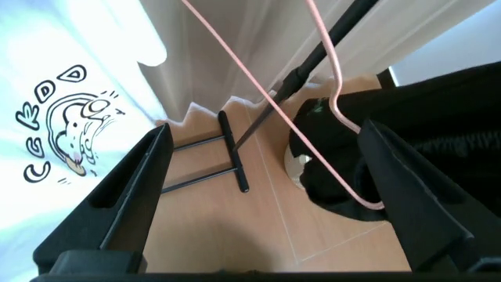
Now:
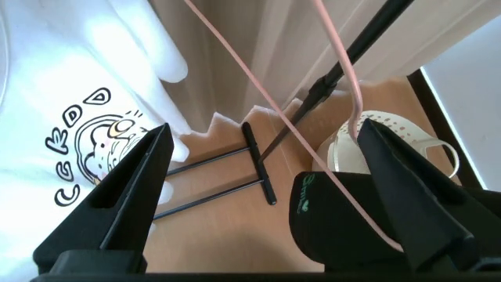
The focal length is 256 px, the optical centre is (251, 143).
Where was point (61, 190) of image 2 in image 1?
[31, 166]
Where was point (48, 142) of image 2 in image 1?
[18, 116]
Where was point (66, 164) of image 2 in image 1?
[37, 140]
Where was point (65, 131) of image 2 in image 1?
[36, 107]
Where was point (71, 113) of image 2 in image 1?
[44, 88]
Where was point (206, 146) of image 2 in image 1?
[181, 133]
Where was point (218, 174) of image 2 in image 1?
[192, 161]
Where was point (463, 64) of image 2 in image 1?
[425, 67]
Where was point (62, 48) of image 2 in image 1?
[36, 20]
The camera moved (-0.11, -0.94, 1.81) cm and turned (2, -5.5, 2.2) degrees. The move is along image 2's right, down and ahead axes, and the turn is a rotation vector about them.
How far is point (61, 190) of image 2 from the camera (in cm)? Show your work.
Same point in image 1: (31, 166)
Lens distortion: too large to triangulate
Depth ≈ 30.0 cm
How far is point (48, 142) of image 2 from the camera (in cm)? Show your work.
Same point in image 1: (18, 116)
Lens distortion: too large to triangulate
Depth ≈ 28.1 cm
